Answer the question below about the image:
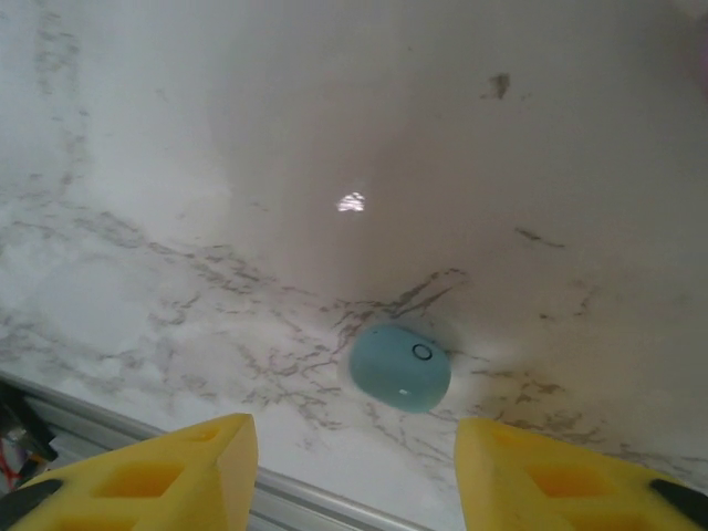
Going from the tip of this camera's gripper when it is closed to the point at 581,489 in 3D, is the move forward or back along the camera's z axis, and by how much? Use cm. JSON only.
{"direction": "back", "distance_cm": 2.4}

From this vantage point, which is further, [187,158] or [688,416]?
[187,158]

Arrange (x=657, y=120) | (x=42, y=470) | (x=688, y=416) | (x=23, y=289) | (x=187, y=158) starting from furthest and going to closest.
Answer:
1. (x=42, y=470)
2. (x=23, y=289)
3. (x=187, y=158)
4. (x=688, y=416)
5. (x=657, y=120)

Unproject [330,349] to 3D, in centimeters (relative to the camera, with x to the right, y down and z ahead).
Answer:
(-0.7, 2.1, 11.0)

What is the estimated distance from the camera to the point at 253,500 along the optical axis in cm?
19.8

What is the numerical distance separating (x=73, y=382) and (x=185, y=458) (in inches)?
7.64

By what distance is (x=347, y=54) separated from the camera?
68mm

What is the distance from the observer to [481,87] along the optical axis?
6.2cm

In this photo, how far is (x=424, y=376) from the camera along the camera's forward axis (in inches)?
3.29

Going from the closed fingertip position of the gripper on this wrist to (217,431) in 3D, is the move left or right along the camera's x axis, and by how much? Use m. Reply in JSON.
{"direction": "left", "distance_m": 0.027}

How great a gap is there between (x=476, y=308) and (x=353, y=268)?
0.026 metres

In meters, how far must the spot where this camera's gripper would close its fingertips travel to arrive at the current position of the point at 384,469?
0.046

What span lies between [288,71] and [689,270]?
0.231 ft

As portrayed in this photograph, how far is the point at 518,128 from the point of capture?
6.3 centimetres

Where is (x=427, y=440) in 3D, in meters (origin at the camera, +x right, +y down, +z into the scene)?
(0.019, 0.046, 0.113)

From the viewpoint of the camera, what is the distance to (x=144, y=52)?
3.39 inches

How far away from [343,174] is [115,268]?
9.7cm

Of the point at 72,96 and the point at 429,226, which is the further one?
the point at 72,96

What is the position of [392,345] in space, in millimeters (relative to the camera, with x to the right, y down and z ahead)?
(7, 16, 88)

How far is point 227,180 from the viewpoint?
0.095 metres

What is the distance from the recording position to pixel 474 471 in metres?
0.080

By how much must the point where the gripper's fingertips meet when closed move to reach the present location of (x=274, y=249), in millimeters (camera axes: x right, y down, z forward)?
(-20, -39, 6)

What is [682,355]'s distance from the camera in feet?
0.229

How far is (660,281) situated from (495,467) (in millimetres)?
39

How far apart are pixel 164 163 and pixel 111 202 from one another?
1.21 inches

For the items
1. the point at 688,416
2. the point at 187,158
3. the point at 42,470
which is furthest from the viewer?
the point at 42,470

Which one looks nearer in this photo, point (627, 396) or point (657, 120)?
point (657, 120)
